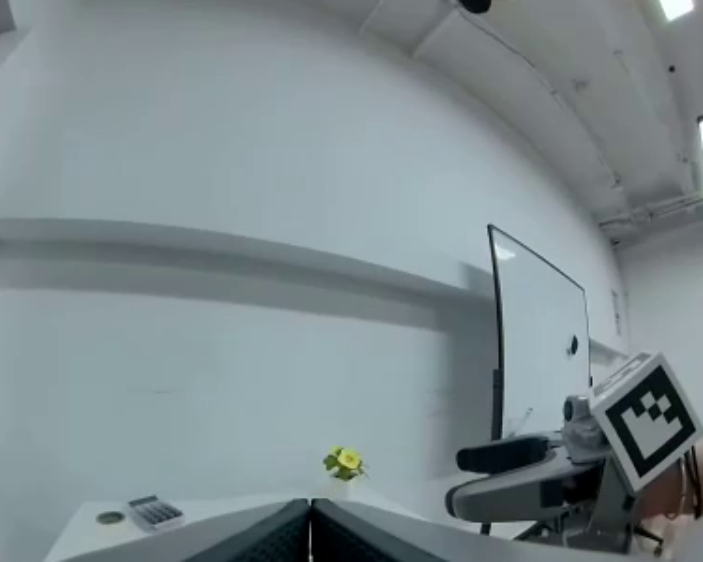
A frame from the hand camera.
### Measure how much further back the spot at pixel (428, 291) is relative to the spot at pixel (229, 354). In inches, please.
Approx. 17.8in.

### How far is the spot at pixel (263, 377) from where the picture was taken? In inches, please.
Approx. 31.9in.

### Please determine how far apart the spot at pixel (512, 229) and the spot at pixel (263, 377) are. In inches, please.
Approx. 63.0in.

### Between the spot at pixel (229, 354) and the spot at pixel (100, 383), what's the distance? In inches, please.
Approx. 15.6in.

